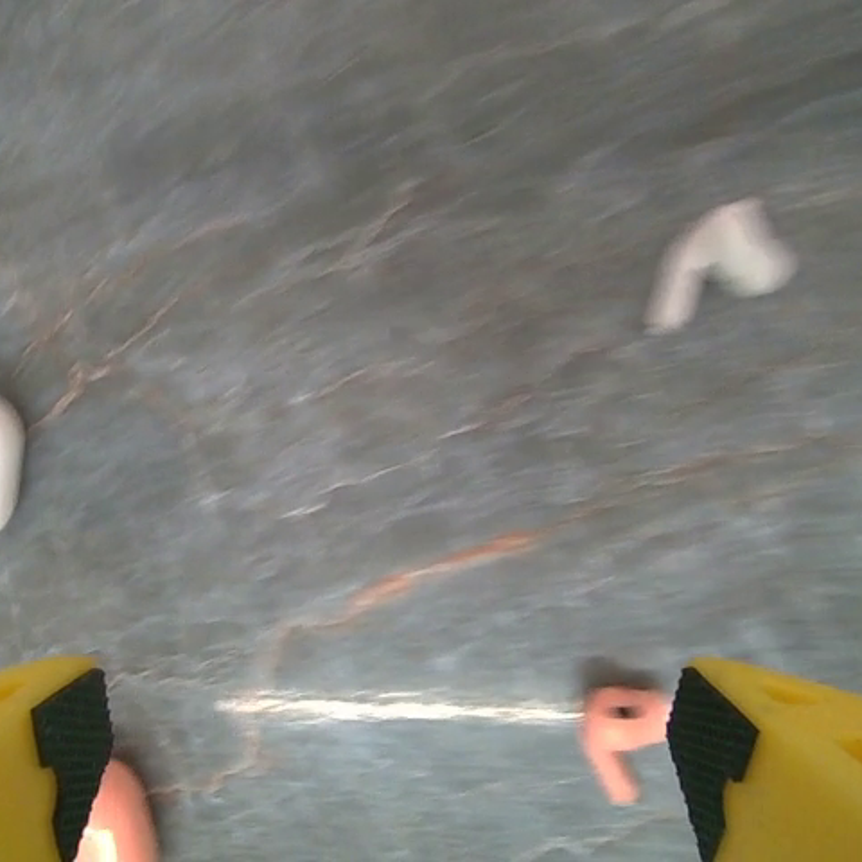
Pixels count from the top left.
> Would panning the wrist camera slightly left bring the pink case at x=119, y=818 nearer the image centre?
Yes
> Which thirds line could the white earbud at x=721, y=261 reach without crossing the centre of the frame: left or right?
Right
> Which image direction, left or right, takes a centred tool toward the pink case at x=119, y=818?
Left
